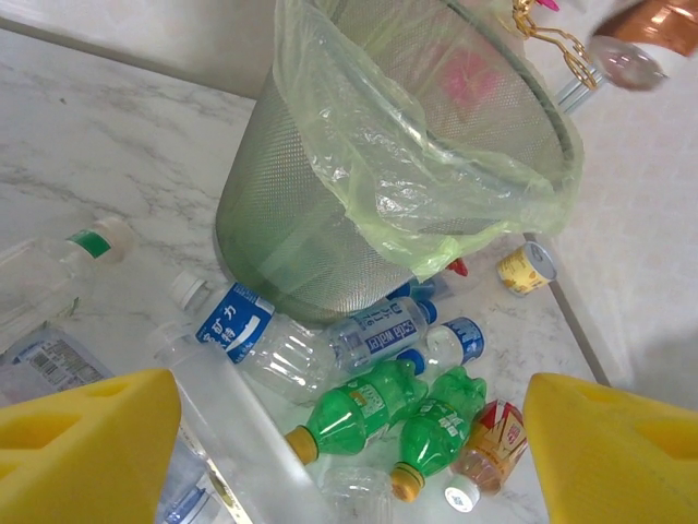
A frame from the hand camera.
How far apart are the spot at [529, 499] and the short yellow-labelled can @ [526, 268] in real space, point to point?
The distance is about 332 millimetres.

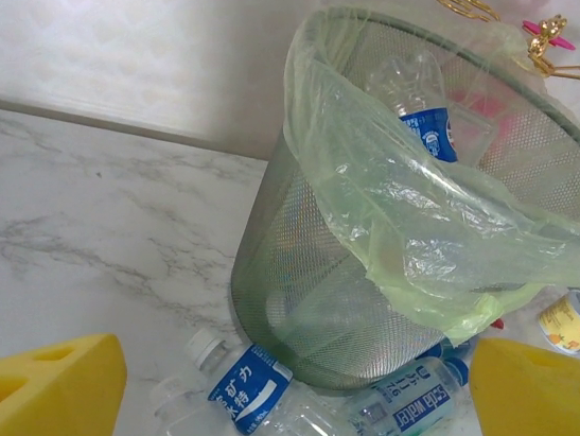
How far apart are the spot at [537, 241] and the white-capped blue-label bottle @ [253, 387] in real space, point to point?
The distance is about 231 millimetres.

